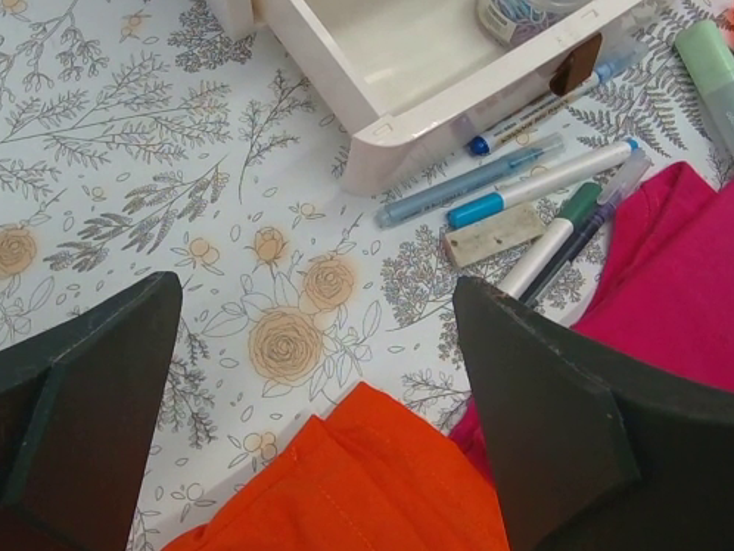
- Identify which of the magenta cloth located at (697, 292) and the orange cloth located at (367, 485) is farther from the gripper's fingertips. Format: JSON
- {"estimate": "magenta cloth"}
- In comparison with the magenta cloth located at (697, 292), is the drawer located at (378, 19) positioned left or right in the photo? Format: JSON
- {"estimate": "left"}
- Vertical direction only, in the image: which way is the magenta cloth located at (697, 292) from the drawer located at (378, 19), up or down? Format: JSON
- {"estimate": "down"}
